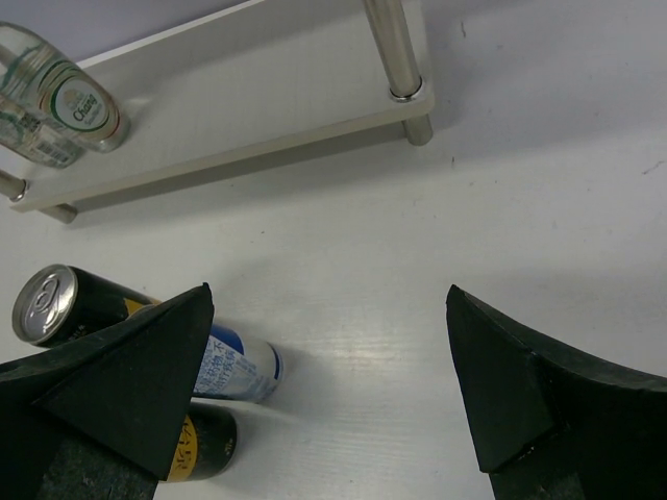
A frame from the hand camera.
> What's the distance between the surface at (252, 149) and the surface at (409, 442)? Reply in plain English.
The surface at (252, 149) and the surface at (409, 442) sit about 28.0 centimetres from each other.
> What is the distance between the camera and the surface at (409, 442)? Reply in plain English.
Looking through the camera, the surface at (409, 442) is about 29.7 centimetres away.
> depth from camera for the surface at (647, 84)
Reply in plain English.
The surface at (647, 84) sits 33.4 centimetres from the camera.
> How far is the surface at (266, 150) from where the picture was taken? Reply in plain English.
Looking through the camera, the surface at (266, 150) is about 37.8 centimetres away.
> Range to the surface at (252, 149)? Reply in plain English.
The z-distance from the camera to the surface at (252, 149) is 37.9 centimetres.
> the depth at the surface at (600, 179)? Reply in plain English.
The depth of the surface at (600, 179) is 31.9 centimetres.
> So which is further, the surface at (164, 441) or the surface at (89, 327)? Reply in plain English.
Comparing how far the surface at (164, 441) and the surface at (89, 327) are from the camera, the farther is the surface at (89, 327).
